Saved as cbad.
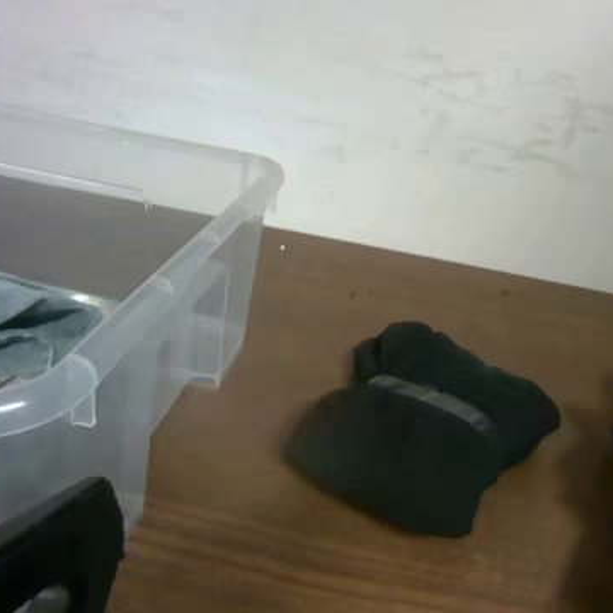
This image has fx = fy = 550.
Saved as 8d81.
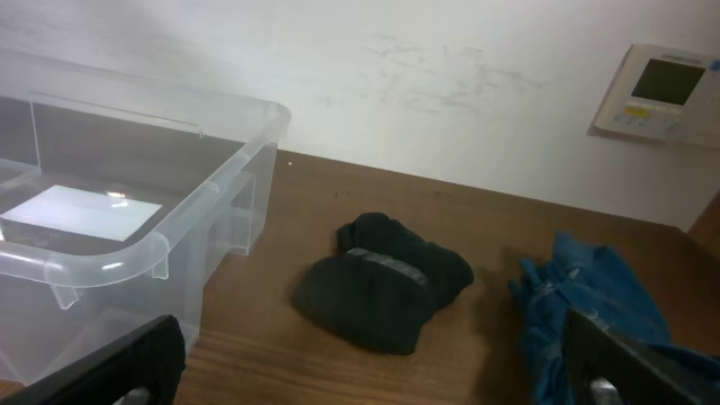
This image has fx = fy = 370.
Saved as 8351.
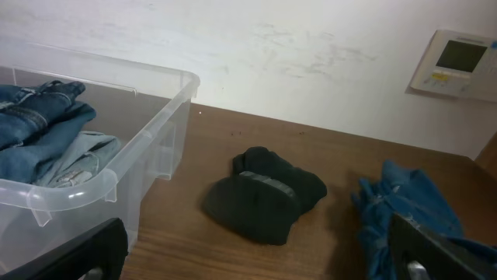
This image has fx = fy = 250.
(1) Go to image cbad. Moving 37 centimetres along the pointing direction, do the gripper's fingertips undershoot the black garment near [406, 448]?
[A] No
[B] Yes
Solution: A
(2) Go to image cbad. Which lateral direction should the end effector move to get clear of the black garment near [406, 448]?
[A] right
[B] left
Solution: B
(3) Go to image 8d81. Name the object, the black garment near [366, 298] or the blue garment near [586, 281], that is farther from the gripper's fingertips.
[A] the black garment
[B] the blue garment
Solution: B
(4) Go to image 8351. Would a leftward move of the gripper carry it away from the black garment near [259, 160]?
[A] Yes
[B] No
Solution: A
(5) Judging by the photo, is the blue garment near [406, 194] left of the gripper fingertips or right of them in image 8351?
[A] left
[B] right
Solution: B
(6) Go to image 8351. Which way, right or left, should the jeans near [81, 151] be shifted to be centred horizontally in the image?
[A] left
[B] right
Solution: B
